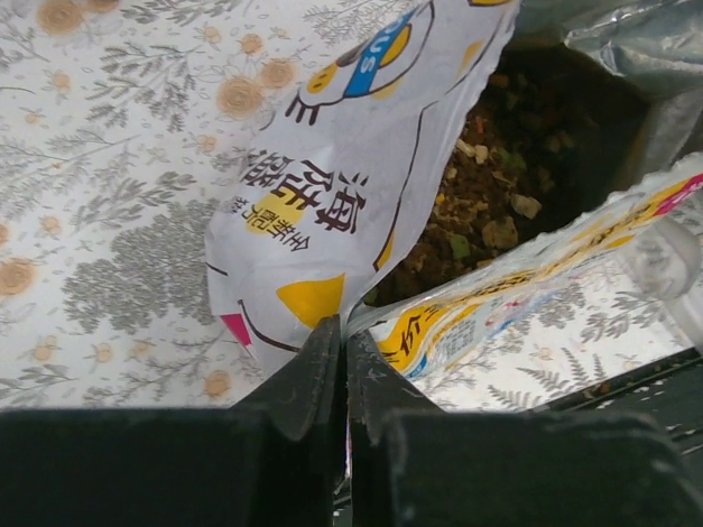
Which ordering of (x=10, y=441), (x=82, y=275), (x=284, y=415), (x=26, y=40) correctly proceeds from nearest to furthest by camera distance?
(x=10, y=441), (x=284, y=415), (x=82, y=275), (x=26, y=40)

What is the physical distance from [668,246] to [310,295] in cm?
39.7

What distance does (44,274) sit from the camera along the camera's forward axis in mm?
389

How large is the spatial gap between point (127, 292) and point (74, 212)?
0.273 feet

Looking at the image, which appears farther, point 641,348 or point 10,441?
point 641,348

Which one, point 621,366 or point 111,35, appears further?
point 111,35

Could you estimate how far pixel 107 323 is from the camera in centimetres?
38.4

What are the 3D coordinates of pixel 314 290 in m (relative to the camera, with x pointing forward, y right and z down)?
(0.146, -0.011, 0.008)

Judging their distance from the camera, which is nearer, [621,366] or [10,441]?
[10,441]

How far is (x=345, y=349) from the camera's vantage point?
11.7cm

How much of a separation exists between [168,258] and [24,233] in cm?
12.1

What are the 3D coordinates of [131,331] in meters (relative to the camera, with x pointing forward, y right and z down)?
(0.384, -0.177, 0.054)

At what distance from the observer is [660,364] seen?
16.09 inches

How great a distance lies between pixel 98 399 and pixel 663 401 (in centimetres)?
46.0

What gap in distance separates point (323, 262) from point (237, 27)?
0.386m

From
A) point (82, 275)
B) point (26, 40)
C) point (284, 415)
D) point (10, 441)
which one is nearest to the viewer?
point (10, 441)

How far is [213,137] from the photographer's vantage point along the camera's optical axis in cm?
42.4

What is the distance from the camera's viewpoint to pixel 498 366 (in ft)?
1.310

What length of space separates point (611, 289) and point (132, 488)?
0.458 m

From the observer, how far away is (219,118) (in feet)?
1.403

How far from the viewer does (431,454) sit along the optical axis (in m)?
0.032

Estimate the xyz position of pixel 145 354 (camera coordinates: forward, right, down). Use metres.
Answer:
(0.381, -0.164, 0.073)

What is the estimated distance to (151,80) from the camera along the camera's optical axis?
0.431 meters
